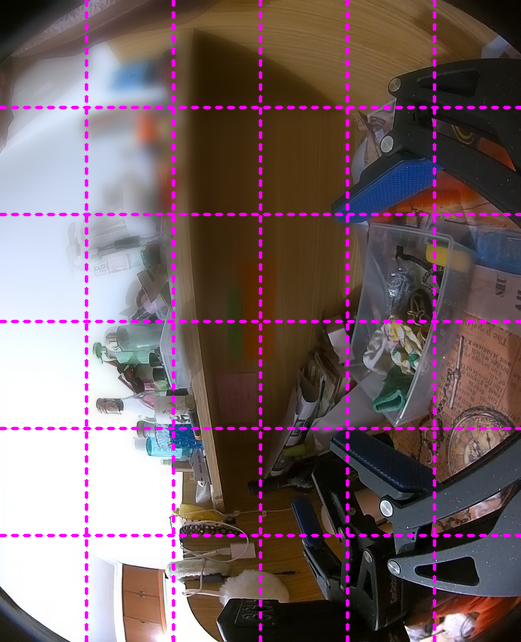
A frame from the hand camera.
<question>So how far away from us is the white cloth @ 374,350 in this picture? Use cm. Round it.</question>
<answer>approx. 38 cm</answer>
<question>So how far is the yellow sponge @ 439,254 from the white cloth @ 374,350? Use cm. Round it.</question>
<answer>approx. 19 cm</answer>
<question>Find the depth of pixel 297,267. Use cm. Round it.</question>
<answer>approx. 46 cm</answer>
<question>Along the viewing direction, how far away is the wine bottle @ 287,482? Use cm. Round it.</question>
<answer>approx. 39 cm</answer>
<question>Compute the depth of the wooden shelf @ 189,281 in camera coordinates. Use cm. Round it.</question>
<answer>approx. 22 cm</answer>
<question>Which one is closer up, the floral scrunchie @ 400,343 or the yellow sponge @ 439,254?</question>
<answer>the yellow sponge</answer>
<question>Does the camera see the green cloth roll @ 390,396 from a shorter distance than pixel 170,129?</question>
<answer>no</answer>
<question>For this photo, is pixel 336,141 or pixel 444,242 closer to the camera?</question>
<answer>pixel 444,242</answer>
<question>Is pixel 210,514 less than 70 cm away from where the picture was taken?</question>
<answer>yes</answer>
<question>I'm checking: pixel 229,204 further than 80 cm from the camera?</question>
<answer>no</answer>
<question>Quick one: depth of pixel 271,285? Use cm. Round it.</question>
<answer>approx. 47 cm</answer>
